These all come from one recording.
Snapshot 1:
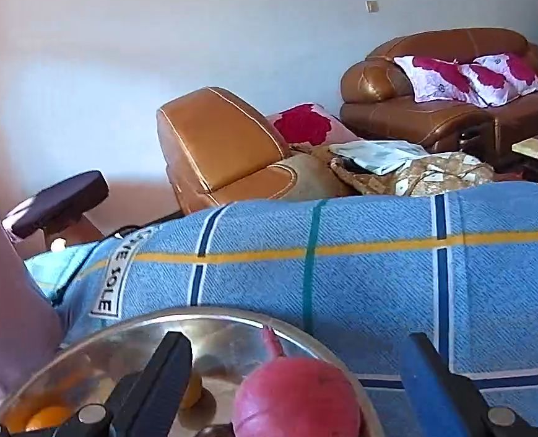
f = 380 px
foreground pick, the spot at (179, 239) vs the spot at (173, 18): The spot at (179, 239)
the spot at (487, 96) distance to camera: 1.92 meters
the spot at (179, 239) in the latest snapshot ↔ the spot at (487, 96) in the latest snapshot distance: 2.27 meters
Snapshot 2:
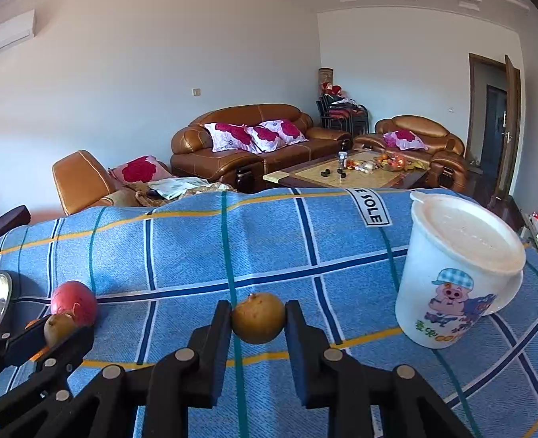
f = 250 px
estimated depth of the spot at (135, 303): 0.20 meters
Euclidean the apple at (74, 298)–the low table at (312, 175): 1.47 meters
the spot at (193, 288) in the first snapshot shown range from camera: 0.25 meters
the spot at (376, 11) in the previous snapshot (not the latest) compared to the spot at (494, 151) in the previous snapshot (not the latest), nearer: The spot at (494, 151) in the previous snapshot (not the latest)
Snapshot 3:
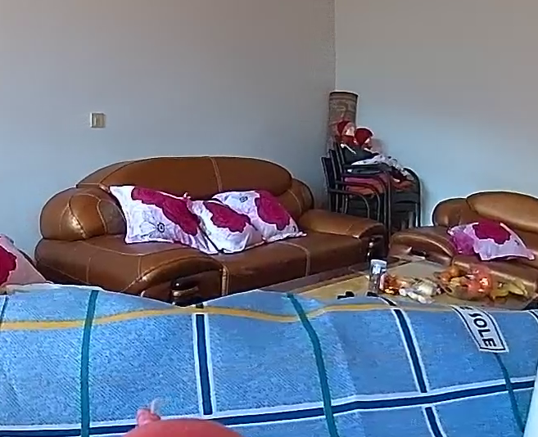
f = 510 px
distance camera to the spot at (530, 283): 2.73 meters
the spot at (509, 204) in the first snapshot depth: 0.19 meters
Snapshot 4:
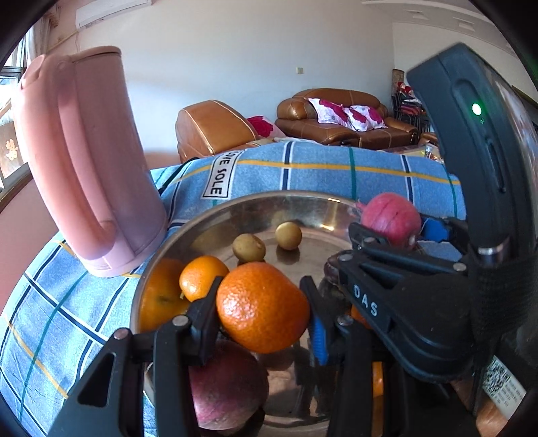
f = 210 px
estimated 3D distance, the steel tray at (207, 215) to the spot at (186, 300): 0.08 meters
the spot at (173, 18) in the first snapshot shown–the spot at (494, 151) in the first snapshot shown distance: 1.97 meters
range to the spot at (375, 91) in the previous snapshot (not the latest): 4.45 meters
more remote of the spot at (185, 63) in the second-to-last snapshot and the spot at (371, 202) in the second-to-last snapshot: The spot at (371, 202) in the second-to-last snapshot
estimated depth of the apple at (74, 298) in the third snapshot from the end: 0.15 meters
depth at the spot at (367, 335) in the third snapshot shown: 0.35 meters
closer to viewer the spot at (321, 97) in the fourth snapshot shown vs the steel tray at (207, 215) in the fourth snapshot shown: The steel tray at (207, 215) in the fourth snapshot shown
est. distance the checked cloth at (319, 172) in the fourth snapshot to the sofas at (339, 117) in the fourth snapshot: 2.14 meters
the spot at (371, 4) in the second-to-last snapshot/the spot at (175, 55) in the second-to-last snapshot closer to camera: The spot at (175, 55) in the second-to-last snapshot
